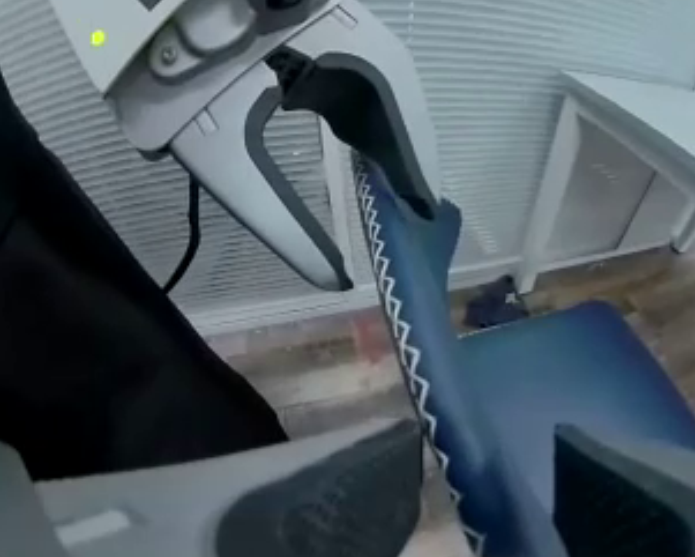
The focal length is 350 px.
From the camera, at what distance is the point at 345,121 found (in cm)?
18.2

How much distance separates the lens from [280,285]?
108.9 centimetres

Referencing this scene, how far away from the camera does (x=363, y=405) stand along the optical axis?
95.6 cm

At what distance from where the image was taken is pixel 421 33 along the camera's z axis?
615 millimetres

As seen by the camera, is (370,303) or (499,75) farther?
(370,303)

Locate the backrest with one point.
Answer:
[432,331]

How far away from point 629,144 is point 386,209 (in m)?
0.634

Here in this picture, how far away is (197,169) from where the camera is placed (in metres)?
0.137

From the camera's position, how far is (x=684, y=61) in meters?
0.574

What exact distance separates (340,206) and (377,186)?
2.393 ft

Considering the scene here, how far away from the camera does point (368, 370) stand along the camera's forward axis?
1024 mm

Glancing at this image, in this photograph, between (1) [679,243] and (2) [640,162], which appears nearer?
(2) [640,162]

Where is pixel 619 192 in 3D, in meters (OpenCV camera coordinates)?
(0.930, -0.305, 0.938)

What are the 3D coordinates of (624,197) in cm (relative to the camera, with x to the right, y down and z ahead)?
(96.8, -29.4, 95.3)

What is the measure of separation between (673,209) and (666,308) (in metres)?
0.467

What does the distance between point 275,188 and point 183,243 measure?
2.910 ft

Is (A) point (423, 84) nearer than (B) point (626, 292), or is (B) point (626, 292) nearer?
(A) point (423, 84)

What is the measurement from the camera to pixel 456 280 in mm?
1154
